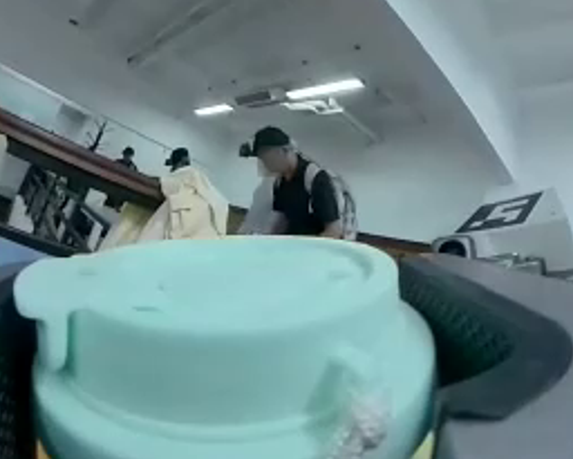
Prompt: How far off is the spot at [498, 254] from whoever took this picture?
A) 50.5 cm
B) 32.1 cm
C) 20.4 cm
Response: C)

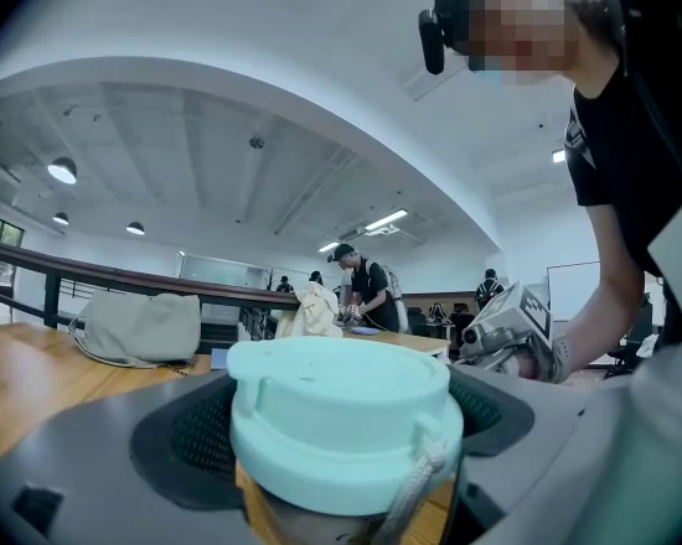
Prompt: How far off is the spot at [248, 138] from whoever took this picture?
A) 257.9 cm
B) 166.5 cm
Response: A)

